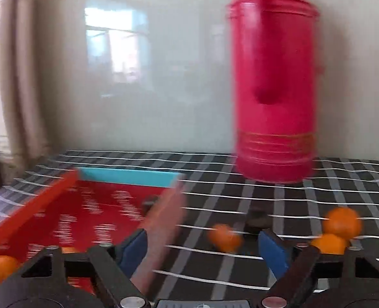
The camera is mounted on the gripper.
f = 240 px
Operator: Is the tall red thermos at (275, 81) at less than 50 cm from the camera? Write 1 for yes and 0 for no.
Robot: 1
Operator: what depth is the point at (222, 17) at
(in cm)
Robot: About 43.4 cm.
Operator: Tell me the distance between the camera and the small orange fruit at (225, 238). (in cm)
Robot: About 22.3 cm.
